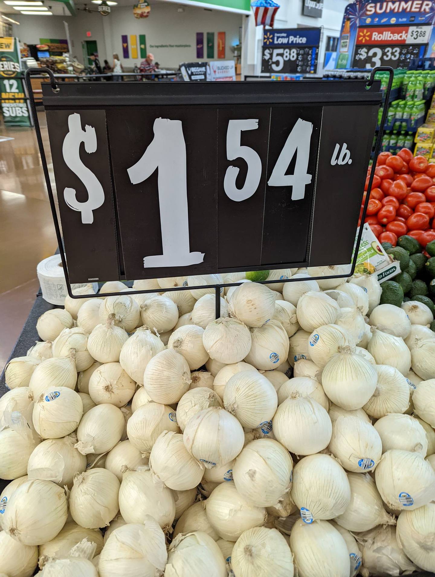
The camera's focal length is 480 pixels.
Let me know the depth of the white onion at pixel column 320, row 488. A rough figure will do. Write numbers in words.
Sixty-three centimetres

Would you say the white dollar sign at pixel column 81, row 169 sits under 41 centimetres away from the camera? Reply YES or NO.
NO

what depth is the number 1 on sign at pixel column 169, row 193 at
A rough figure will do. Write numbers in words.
Sixty-seven centimetres

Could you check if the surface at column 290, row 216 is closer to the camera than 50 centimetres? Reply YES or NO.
NO

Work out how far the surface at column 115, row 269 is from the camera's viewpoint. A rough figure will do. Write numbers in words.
Seventy-one centimetres

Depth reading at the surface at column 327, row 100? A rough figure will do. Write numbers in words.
Sixty-six centimetres

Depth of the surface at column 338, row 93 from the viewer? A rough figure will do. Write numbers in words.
Sixty-six centimetres

